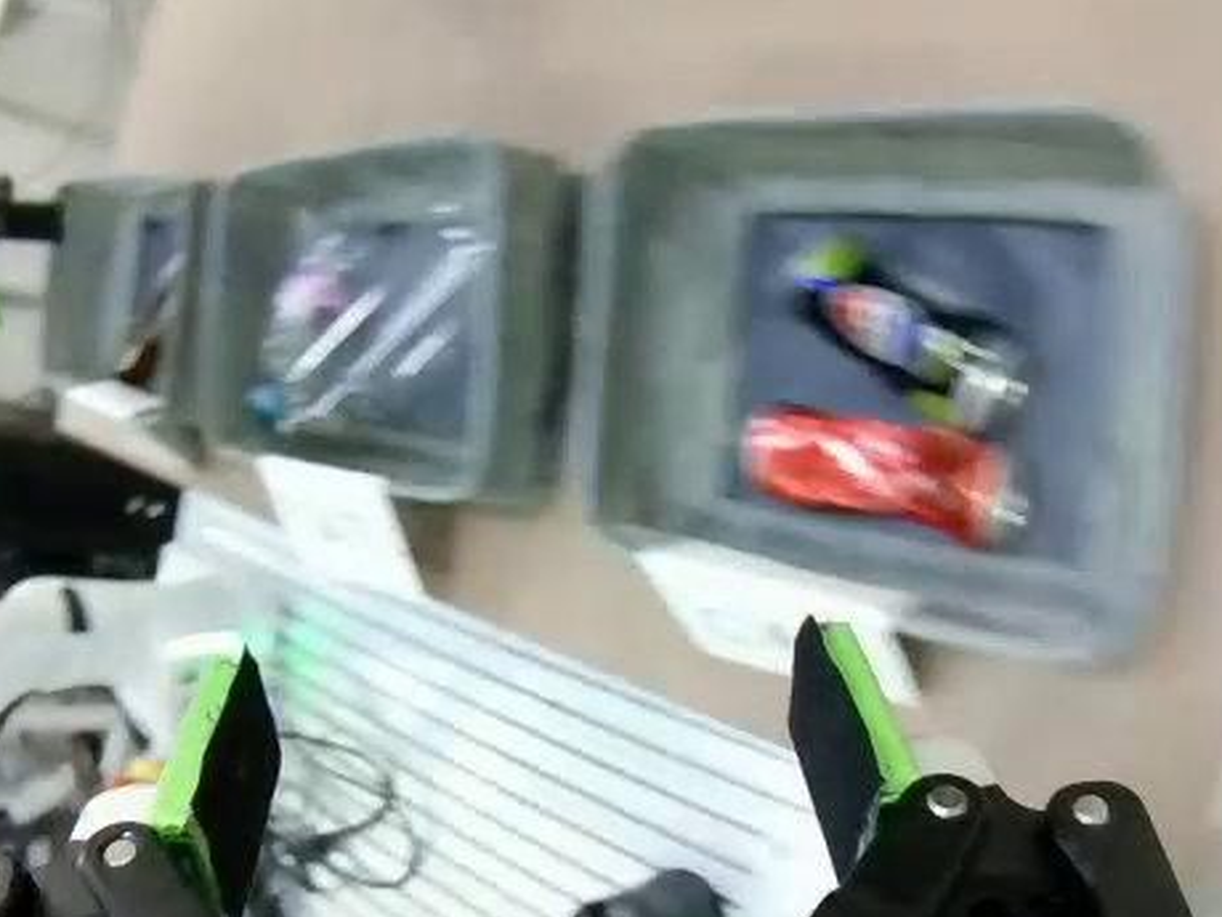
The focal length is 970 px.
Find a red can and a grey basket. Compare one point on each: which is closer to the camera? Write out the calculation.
Red can: at (941, 479), depth ≈ 41.8 cm
Grey basket: at (684, 195), depth ≈ 53.1 cm
Comparison: 41.8 < 53.1
Answer: red can
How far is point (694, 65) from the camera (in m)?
0.588
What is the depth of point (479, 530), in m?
0.665
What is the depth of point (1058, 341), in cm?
42.4
